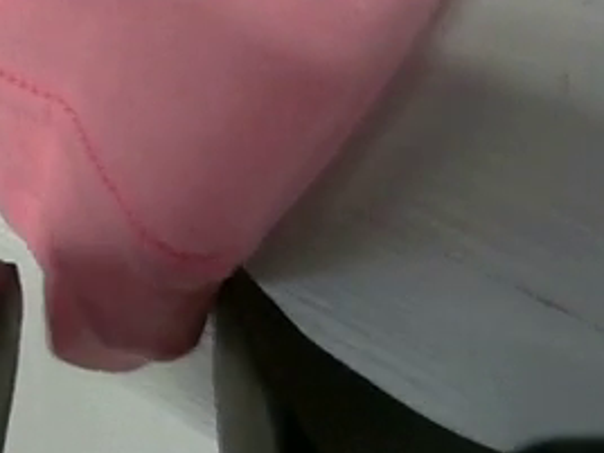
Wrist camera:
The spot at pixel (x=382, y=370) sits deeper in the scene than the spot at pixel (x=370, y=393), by 2.2 in.
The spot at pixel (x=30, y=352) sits 7.9 in from the camera.
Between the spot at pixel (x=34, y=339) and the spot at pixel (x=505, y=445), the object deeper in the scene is the spot at pixel (x=34, y=339).
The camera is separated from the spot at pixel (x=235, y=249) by 5.3 in.
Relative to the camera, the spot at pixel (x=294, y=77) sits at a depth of 4.5 in.
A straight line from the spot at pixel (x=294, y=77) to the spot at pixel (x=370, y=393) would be 1.6 in long.
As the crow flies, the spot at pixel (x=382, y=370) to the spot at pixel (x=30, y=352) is 3.6 in.
